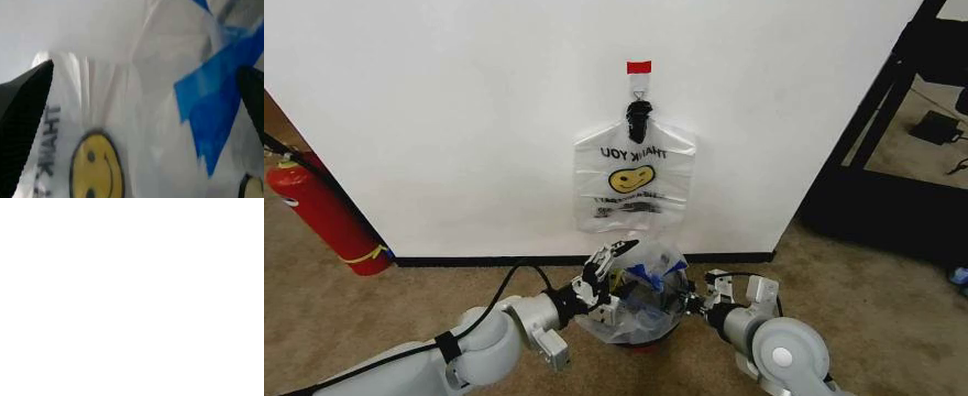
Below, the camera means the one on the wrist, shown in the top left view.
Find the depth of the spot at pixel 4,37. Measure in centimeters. 42.6cm.
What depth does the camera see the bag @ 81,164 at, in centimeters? 38.1cm.
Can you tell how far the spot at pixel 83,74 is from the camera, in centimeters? 41.2cm.
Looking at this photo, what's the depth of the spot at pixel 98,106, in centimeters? 42.1cm.
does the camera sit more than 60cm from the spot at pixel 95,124 No.
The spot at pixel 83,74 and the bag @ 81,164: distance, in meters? 0.113m.
